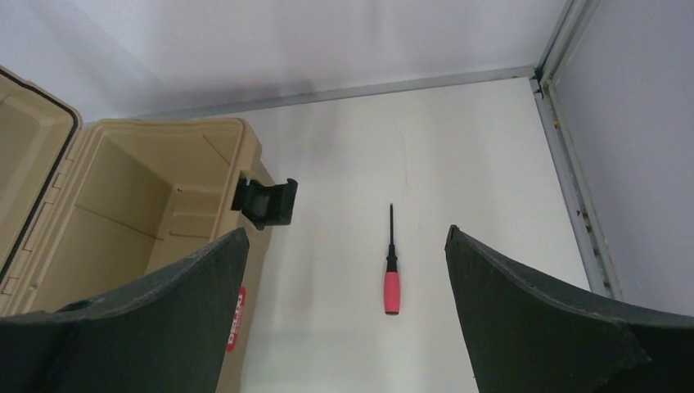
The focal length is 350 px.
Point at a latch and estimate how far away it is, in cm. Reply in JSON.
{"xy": [263, 204], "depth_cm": 42.2}
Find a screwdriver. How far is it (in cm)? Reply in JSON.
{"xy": [391, 286], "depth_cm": 47.5}
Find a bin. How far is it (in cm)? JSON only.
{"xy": [119, 187], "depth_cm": 49.5}
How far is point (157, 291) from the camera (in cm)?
8.3
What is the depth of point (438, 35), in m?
0.555
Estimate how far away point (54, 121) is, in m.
0.448
